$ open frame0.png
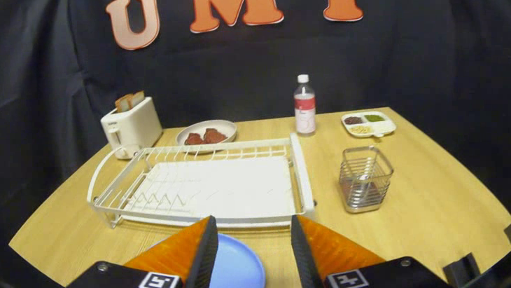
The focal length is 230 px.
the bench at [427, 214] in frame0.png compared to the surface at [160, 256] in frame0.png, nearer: The surface at [160, 256] in frame0.png
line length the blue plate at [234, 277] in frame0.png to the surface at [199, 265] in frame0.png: 23.2 centimetres
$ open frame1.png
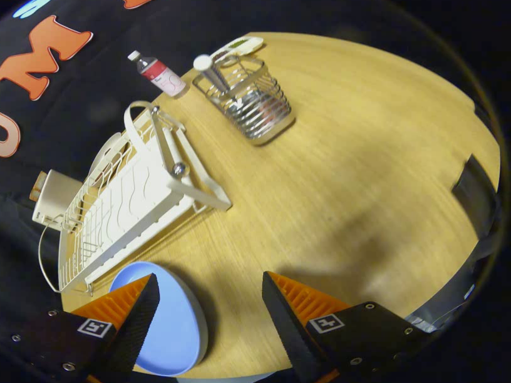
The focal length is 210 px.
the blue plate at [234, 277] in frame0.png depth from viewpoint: 27.0 centimetres
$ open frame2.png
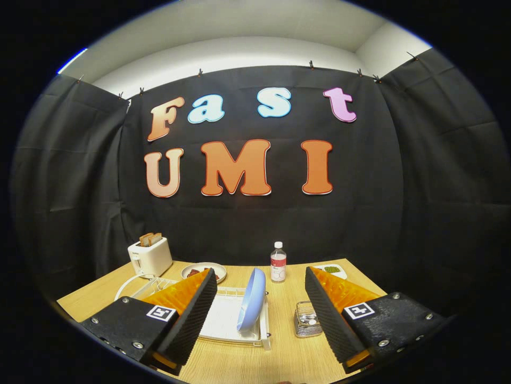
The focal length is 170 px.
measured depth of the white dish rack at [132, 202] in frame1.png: 33.3 centimetres
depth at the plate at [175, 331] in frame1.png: 17.2 centimetres
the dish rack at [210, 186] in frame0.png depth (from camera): 48.4 centimetres
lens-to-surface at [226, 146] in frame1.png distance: 28.0 centimetres
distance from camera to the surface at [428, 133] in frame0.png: 80.3 centimetres
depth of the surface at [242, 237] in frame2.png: 81.7 centimetres
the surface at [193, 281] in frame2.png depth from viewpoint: 11.4 centimetres
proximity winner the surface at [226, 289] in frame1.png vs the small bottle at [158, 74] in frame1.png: The surface at [226, 289] in frame1.png
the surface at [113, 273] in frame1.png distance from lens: 28.9 centimetres
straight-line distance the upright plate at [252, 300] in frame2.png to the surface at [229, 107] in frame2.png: 92.5 centimetres
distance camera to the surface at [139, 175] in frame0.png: 53.3 centimetres
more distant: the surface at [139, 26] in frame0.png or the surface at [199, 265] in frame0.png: The surface at [139, 26] in frame0.png
